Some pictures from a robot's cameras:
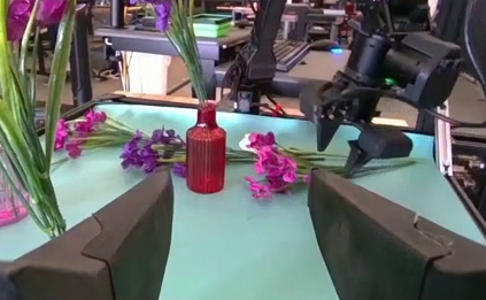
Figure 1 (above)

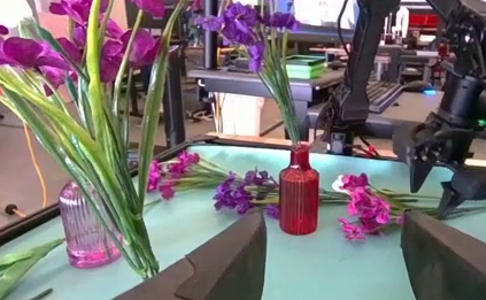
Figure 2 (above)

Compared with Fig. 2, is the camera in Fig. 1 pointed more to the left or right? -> right
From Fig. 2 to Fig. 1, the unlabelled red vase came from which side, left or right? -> right
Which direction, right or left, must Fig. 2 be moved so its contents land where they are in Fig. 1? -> left
